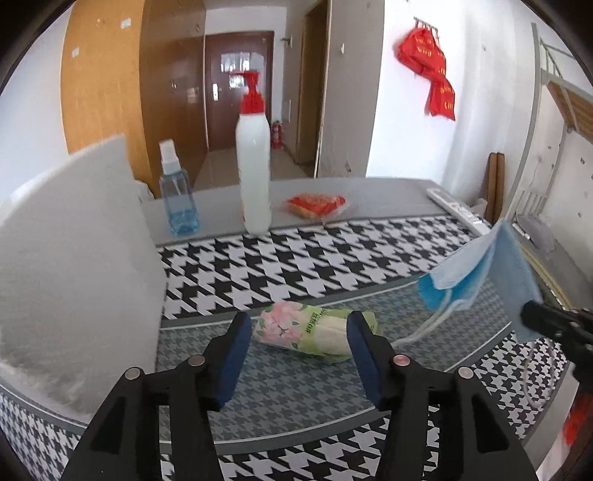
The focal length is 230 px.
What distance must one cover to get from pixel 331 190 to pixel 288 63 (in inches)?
124.03

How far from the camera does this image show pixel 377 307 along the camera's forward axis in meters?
0.20

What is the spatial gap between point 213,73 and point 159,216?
138.61 inches

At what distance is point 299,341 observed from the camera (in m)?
0.15

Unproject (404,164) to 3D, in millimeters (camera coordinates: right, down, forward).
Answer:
(691, -606, 1285)

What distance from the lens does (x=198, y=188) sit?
82.60 inches

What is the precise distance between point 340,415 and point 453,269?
122 millimetres

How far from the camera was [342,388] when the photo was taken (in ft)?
0.48

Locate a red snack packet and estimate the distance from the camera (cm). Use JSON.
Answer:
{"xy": [317, 205], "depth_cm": 30.5}

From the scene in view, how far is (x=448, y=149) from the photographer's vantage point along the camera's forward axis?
1256 mm

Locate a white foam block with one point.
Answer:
[74,266]

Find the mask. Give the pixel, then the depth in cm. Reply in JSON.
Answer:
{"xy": [481, 273], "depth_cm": 9.7}

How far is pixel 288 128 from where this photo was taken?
2818 millimetres

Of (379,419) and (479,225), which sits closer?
(379,419)

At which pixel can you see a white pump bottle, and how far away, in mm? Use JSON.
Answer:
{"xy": [254, 166], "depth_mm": 227}

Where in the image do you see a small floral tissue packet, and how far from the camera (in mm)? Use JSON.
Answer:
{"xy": [311, 333], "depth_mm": 146}

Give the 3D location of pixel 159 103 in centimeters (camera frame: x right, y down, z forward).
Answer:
(-89.7, -100.3, 101.6)

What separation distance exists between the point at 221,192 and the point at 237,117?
3408mm

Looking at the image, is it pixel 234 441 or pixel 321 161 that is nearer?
pixel 234 441

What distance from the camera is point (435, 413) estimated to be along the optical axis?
0.12 metres

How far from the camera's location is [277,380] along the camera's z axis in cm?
15.1

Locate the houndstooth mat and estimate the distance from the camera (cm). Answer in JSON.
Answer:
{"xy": [296, 266], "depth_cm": 24.4}

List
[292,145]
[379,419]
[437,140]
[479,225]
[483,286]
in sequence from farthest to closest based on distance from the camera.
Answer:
[292,145]
[437,140]
[479,225]
[483,286]
[379,419]
